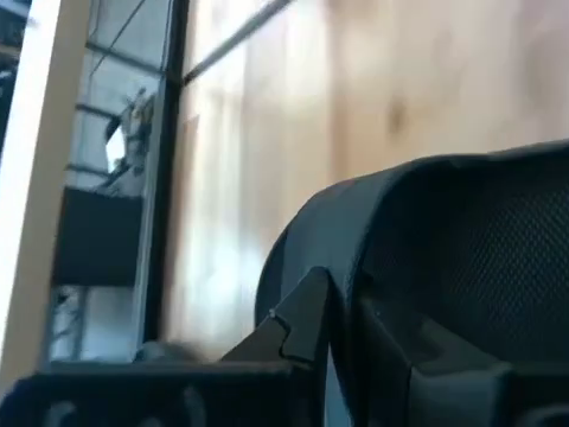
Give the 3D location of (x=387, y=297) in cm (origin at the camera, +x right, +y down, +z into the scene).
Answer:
(2.3, 1.8, 8.4)

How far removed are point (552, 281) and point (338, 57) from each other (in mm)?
206

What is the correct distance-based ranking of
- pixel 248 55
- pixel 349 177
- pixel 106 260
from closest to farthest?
1. pixel 349 177
2. pixel 248 55
3. pixel 106 260

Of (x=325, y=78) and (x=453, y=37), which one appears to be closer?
(x=453, y=37)

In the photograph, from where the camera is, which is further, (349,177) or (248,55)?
(248,55)

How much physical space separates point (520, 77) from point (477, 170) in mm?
77

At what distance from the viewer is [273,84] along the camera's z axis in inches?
12.78

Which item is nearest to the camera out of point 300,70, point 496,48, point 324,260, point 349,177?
point 324,260

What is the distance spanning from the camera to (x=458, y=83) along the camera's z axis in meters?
0.19

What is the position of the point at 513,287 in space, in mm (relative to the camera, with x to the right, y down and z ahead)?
(72, 23, 117)

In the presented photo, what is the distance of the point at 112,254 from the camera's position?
216.1 centimetres

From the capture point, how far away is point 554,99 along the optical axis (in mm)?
155

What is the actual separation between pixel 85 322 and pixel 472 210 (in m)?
2.94

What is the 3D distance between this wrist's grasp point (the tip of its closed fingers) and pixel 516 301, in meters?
0.06

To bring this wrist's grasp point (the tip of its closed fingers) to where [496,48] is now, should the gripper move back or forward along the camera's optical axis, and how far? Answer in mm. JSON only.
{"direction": "forward", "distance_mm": 70}

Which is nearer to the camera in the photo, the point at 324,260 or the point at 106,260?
the point at 324,260

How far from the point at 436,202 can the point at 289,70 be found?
21.9 cm

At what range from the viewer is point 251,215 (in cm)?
31.1

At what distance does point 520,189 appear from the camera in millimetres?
118

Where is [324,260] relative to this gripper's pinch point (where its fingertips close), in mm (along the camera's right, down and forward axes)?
(-3, -7, 0)

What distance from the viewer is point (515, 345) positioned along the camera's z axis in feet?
0.38

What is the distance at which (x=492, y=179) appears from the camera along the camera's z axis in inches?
4.80

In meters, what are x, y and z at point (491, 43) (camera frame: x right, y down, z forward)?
(0.100, -0.082, 0.181)

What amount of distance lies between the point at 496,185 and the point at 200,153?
327 millimetres

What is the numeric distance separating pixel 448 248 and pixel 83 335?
2950mm

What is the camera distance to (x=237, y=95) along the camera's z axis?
36.7cm

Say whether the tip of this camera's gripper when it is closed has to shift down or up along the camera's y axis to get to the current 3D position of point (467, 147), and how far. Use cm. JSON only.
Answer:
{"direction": "up", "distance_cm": 5.2}
